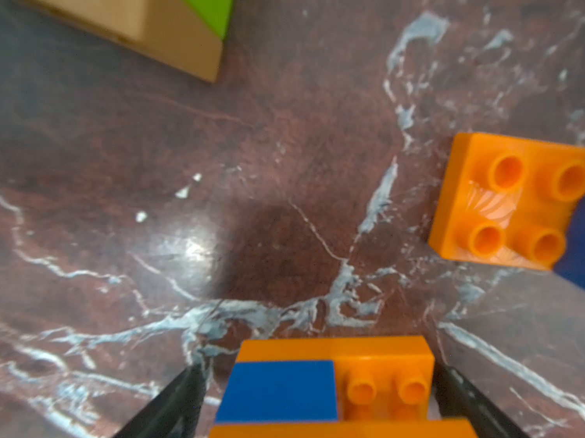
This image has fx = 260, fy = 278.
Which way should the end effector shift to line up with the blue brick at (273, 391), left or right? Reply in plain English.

The blue brick at (273, 391) is positioned to the gripper's left.

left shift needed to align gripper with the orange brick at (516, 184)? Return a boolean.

false

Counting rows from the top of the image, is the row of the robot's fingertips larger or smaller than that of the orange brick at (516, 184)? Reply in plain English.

The row number is larger for the robot's fingertips.

